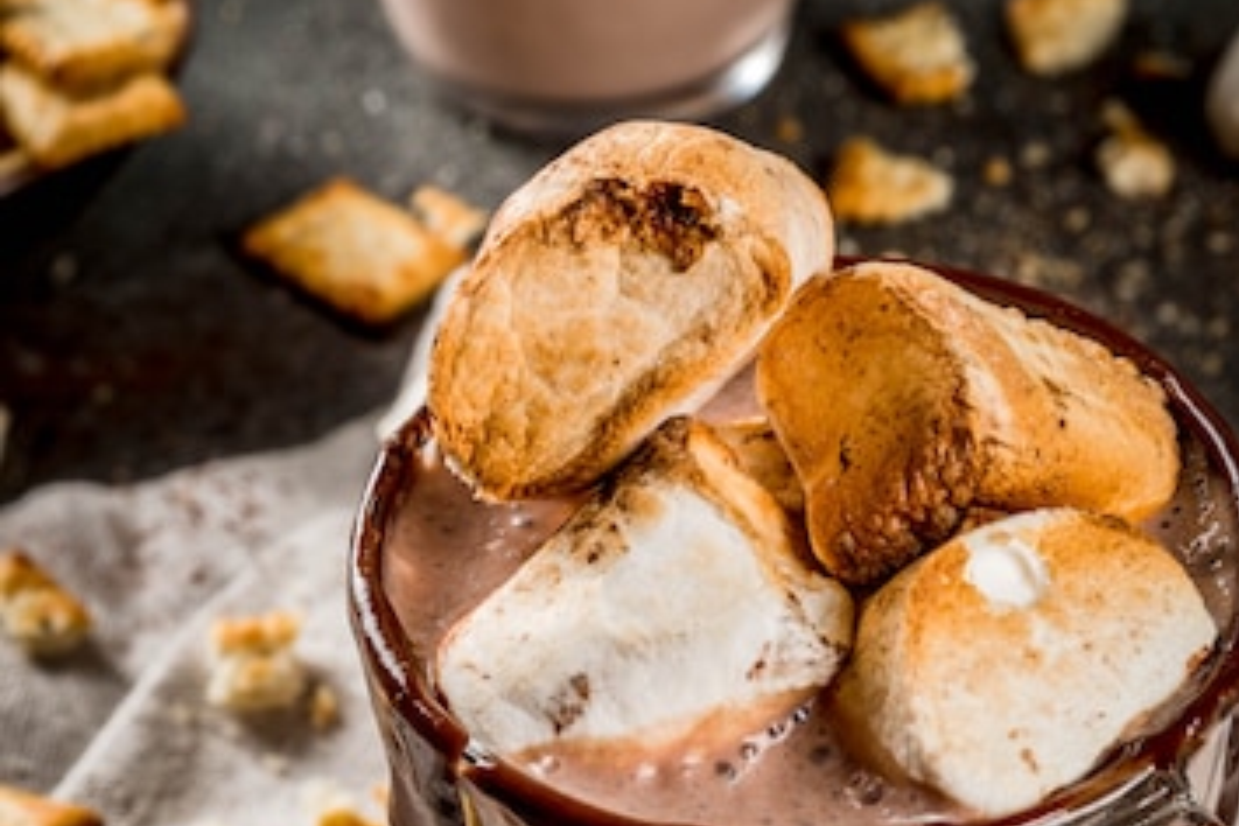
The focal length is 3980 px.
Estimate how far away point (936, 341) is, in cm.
36.4
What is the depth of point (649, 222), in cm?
36.8
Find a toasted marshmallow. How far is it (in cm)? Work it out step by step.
Position in the image: (950, 414)
Edges: (757, 386), (1177, 446)
Size in pixels = √((1177 − 757)² + (446 − 386)²) = 424 px
Real size ≈ 3.9 cm
Depth = focal length × real size / size in pixels = 3980 × 3.9 / 424 = 36.6 cm
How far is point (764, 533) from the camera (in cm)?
37.0
